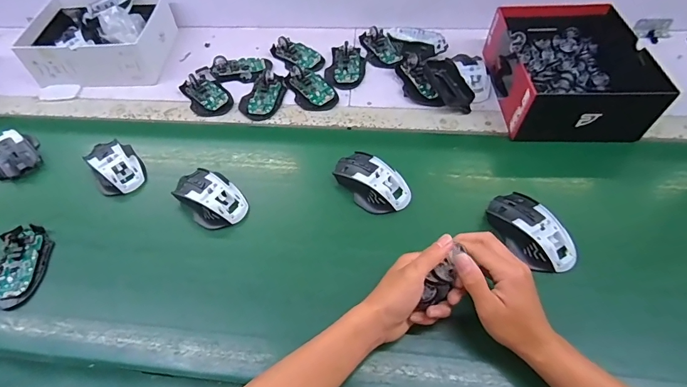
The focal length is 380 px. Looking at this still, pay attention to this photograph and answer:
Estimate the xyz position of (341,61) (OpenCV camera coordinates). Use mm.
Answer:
(-6, -250, 732)

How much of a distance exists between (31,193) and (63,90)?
24.5 centimetres

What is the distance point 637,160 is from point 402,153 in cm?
36.5

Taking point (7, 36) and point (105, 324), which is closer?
point (105, 324)

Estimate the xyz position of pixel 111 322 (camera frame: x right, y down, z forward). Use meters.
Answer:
(-0.285, 0.158, 0.438)

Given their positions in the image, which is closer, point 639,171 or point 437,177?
point 437,177

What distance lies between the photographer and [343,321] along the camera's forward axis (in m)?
0.395

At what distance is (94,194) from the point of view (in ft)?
1.798

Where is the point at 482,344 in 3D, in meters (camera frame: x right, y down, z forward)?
(0.153, 0.169, 0.438)

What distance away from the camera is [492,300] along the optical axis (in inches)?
15.34

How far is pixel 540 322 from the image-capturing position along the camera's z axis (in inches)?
15.66

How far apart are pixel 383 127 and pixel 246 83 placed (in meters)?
0.279

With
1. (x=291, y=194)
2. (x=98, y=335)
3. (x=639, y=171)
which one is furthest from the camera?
(x=639, y=171)

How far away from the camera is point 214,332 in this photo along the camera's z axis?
0.438m

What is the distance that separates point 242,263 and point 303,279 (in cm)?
8.4

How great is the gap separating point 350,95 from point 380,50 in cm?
13.7

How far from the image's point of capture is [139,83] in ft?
2.309

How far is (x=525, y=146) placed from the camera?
0.629 metres

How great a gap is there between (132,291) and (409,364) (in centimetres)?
35.0

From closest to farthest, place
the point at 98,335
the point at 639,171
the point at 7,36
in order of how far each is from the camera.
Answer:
the point at 98,335
the point at 639,171
the point at 7,36

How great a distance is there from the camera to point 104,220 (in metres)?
0.523

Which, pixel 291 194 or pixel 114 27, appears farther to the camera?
pixel 114 27

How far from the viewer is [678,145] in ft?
2.037
